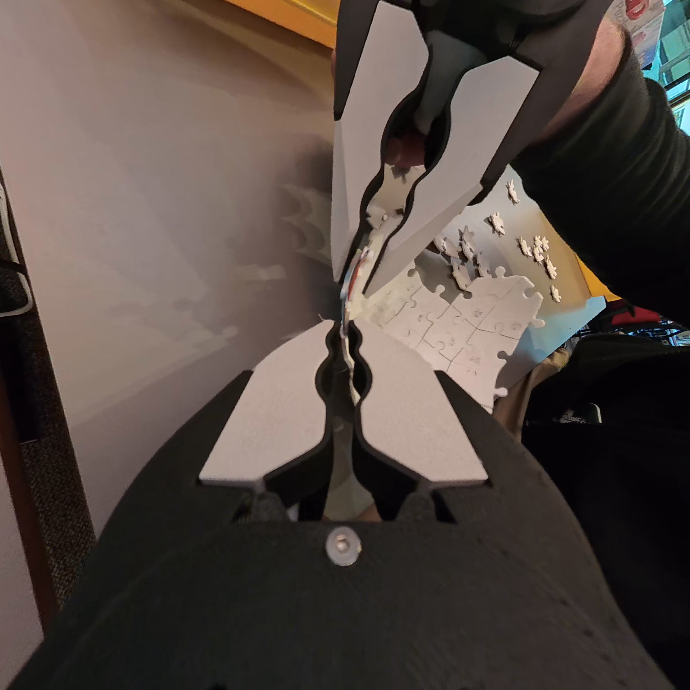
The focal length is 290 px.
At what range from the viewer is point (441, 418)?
77 mm

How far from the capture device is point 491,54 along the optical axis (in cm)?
11.3

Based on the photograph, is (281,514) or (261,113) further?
(261,113)

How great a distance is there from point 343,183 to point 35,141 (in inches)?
4.23

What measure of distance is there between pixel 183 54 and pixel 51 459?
186 millimetres

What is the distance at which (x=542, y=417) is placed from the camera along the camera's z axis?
326 mm

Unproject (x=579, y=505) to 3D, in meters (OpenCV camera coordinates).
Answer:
(0.205, 0.140, 0.253)

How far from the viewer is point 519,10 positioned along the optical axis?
0.10 meters

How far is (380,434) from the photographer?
0.07 metres

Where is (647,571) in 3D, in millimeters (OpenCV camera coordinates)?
(221, 166, 212)

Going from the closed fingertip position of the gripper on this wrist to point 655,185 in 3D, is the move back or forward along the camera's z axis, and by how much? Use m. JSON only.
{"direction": "forward", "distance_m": 0.074}

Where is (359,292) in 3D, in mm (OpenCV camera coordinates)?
(7, -25, 135)

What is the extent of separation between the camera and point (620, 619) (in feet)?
0.14

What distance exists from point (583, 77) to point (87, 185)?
25.7cm

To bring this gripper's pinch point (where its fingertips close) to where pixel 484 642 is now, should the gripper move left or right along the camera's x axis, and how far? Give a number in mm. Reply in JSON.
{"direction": "right", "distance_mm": 19}

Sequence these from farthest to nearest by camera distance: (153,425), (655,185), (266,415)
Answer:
(655,185) > (153,425) > (266,415)

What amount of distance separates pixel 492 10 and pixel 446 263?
18.0cm

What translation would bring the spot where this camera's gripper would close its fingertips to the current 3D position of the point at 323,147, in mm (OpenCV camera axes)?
(-15, -123, 52)

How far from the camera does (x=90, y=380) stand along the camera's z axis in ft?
0.31

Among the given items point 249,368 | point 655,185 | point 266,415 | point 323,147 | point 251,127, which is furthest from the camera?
point 655,185

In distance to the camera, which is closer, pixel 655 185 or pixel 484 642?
pixel 484 642

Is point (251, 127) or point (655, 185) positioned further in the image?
point (655, 185)

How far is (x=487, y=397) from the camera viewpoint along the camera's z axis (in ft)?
0.56

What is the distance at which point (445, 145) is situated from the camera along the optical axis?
0.11 meters

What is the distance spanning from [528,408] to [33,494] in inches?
16.29

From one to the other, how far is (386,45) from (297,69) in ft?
0.40

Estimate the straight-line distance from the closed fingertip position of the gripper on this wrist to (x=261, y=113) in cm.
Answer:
13.4
